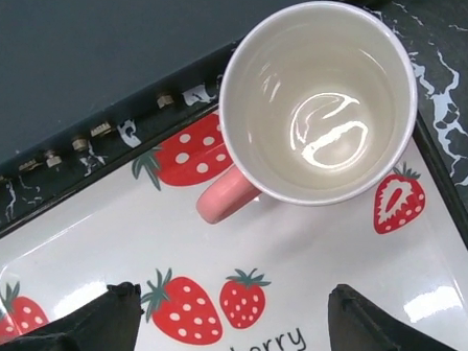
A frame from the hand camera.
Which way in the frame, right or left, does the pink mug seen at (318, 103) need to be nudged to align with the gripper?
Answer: left
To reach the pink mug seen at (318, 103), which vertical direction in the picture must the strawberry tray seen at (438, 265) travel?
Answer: up
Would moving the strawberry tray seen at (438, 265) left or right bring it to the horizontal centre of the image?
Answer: left
